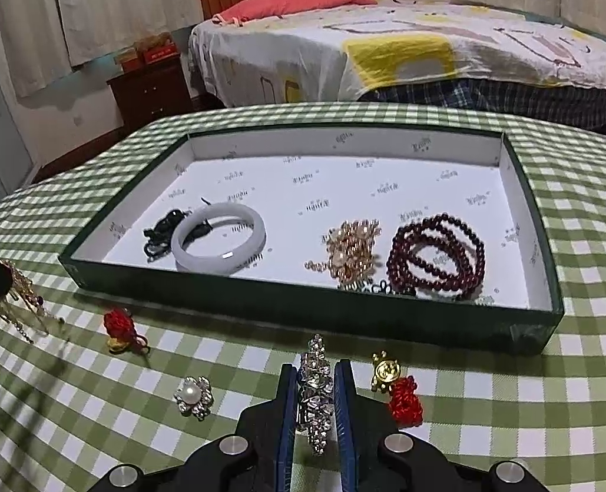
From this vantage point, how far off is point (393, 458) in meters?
Around 0.066 metres.
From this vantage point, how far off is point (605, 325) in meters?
Around 0.156 metres.
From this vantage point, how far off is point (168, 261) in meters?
Around 0.261 metres.
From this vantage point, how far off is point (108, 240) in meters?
Around 0.287 metres.
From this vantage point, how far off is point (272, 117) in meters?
Around 0.526 metres.
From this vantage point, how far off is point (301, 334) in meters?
Around 0.192 metres.
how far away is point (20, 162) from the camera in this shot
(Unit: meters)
Around 1.862 metres.
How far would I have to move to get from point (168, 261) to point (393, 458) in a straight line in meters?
Around 0.232 metres.
